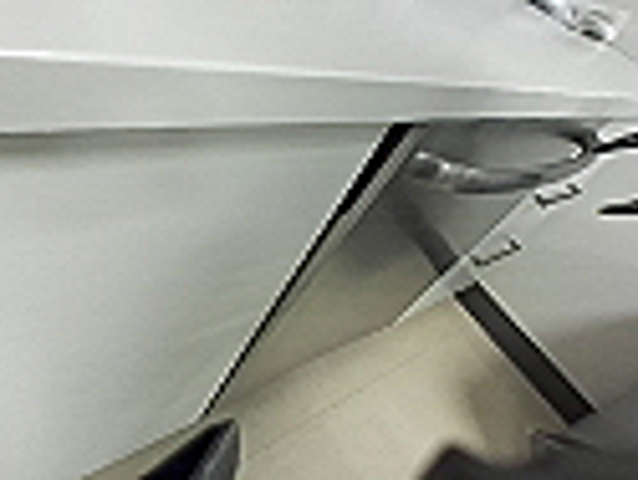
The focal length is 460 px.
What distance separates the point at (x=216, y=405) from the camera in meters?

~0.90 meters

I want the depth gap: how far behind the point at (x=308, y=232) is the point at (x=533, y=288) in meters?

~0.97 meters

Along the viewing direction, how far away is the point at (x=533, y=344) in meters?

~1.54 meters

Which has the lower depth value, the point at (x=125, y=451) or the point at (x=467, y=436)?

The point at (x=125, y=451)

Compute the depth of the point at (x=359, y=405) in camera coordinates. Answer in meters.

~1.22 meters

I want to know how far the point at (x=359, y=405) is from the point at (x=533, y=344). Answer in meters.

~0.68 meters

